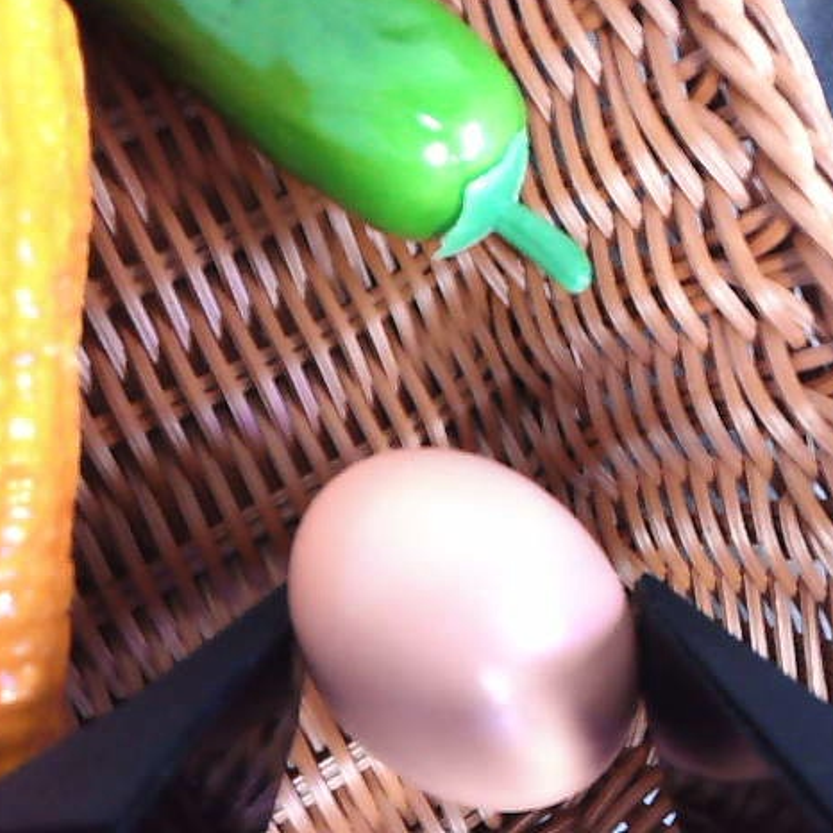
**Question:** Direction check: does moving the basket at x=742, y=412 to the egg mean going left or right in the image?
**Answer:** Left.

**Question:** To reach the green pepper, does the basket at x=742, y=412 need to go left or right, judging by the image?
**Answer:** Left.

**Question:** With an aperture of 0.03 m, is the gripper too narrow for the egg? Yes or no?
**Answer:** Yes.

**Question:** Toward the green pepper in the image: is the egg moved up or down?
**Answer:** Up.

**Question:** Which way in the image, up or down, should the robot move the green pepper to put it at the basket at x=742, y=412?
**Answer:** Down.

